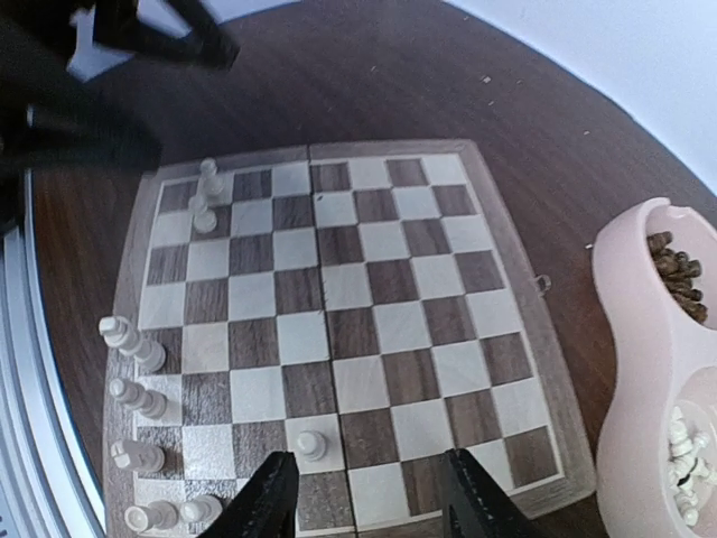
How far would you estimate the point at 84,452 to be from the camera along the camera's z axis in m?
0.18

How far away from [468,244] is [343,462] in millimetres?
161

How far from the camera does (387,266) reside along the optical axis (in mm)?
241

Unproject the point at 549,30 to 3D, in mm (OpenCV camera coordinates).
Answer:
(297, -375, 479)

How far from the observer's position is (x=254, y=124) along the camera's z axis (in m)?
0.35

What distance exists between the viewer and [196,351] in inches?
8.07

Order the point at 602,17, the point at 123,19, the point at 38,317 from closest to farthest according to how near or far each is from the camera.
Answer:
1. the point at 123,19
2. the point at 38,317
3. the point at 602,17

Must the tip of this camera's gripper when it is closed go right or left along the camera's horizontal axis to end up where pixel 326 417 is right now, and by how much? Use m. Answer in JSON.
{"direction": "left", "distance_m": 0.021}

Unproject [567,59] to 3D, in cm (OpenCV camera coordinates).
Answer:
(32.2, -32.4, 48.1)

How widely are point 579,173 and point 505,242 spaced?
0.17m

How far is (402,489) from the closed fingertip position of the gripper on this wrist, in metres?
0.10

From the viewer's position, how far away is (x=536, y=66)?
459 millimetres

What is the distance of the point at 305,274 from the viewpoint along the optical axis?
0.771 ft

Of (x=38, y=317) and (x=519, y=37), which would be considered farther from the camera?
(x=519, y=37)

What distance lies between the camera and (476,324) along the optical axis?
0.22 m

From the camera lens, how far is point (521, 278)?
0.24 m

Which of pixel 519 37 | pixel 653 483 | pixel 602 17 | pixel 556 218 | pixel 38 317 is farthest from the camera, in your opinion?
pixel 519 37

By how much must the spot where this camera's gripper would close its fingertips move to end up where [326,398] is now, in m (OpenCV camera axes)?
(-0.022, 0.017, 0.104)

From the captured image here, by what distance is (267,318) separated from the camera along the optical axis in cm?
21.8

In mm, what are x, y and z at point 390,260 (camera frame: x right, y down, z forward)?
(17, -3, 243)

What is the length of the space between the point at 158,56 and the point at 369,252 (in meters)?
0.17

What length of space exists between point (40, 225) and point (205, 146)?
187mm

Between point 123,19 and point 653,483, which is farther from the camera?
point 653,483

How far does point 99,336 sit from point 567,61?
0.69 m

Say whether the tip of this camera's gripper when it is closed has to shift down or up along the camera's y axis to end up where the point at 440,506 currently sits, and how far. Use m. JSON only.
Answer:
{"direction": "down", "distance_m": 0.070}

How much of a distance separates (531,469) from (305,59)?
46.8 cm

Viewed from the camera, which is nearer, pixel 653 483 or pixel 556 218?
pixel 653 483
